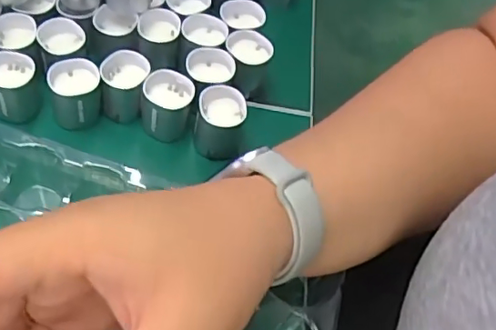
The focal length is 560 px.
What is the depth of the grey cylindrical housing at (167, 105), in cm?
34.8
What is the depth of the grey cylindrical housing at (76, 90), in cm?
34.4
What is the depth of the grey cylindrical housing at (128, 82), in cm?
35.2
